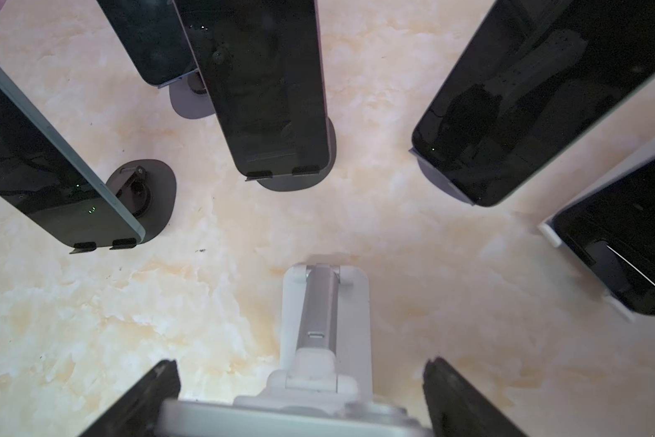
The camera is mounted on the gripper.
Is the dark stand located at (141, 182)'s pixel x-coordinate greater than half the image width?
no
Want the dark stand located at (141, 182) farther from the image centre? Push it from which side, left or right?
right
